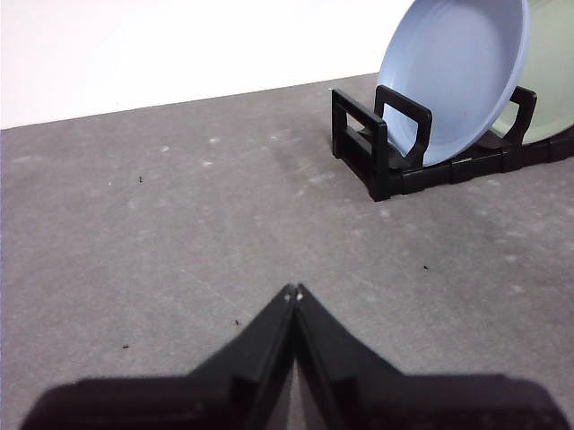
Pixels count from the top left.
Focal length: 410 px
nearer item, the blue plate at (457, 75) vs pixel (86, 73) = blue plate at (457, 75)
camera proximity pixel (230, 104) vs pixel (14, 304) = pixel (14, 304)
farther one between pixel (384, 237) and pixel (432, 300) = pixel (384, 237)
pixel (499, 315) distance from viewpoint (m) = 0.265
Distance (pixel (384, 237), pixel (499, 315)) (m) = 0.107
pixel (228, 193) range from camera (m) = 0.425
